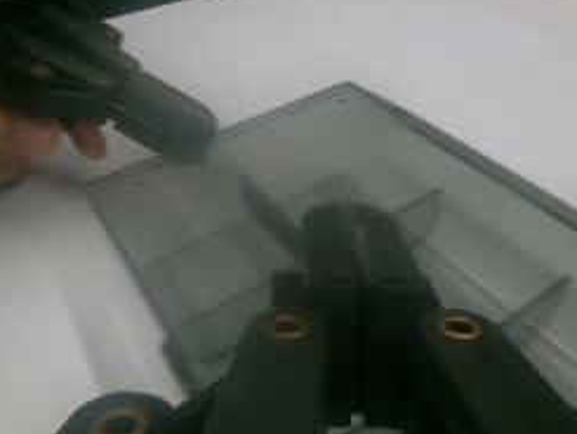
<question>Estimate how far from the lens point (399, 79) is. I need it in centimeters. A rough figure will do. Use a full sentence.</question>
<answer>Relative to the camera, point (399, 79) sits at a depth of 33 cm.</answer>
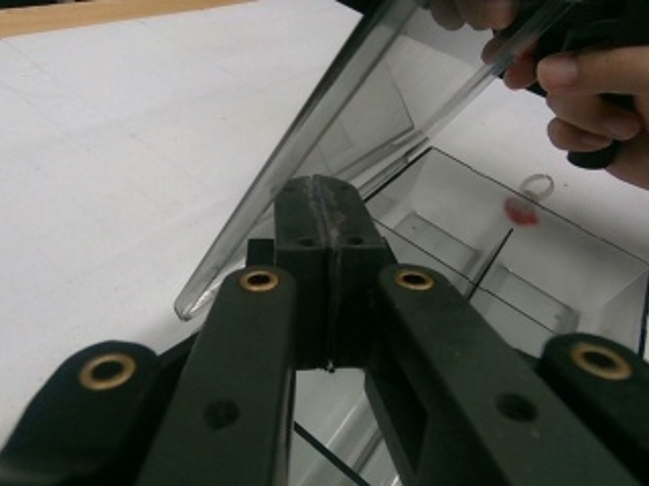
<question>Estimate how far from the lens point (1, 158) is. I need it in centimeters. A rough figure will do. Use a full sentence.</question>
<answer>Relative to the camera, point (1, 158) sits at a depth of 22 cm.</answer>
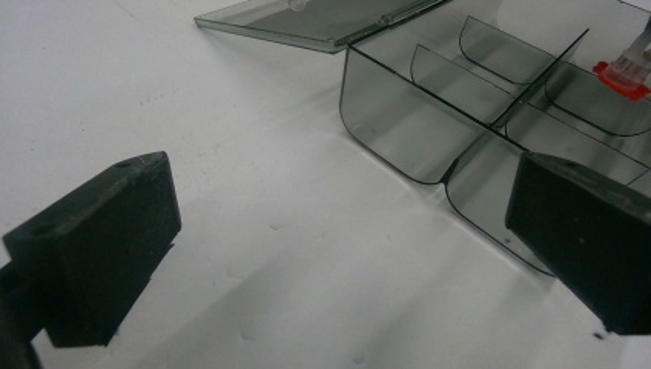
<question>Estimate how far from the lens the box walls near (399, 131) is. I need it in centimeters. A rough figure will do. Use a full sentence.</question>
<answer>Relative to the camera, the box walls near (399, 131) sits at a depth of 14 cm.</answer>
